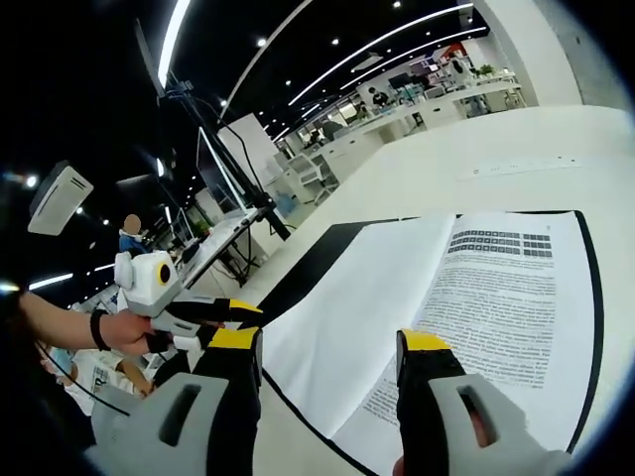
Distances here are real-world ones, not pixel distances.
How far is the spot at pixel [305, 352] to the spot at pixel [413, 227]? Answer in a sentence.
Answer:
The direct distance between the spot at pixel [305, 352] and the spot at pixel [413, 227] works out to 22.9 cm.
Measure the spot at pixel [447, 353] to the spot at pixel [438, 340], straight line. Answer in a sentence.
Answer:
distance from the spot at pixel [447, 353] to the spot at pixel [438, 340] is roughly 1.1 cm
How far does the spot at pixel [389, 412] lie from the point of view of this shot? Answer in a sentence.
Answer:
The distance from the camera to the spot at pixel [389, 412] is 11.5 cm.
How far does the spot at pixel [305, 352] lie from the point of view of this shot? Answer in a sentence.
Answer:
In camera coordinates, the spot at pixel [305, 352] has a depth of 22.0 cm.
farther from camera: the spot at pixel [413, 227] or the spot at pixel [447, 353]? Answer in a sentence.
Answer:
Between the spot at pixel [413, 227] and the spot at pixel [447, 353], the more distant from the lens is the spot at pixel [413, 227].
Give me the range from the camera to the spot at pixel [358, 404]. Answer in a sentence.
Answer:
From where the picture was taken, the spot at pixel [358, 404] is about 13.5 cm away.
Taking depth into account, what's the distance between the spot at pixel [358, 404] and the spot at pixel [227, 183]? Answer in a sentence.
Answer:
The vector from the spot at pixel [358, 404] to the spot at pixel [227, 183] has a length of 46.1 cm.
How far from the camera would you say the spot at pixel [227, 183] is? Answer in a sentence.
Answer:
From where the picture was taken, the spot at pixel [227, 183] is about 42.1 cm away.
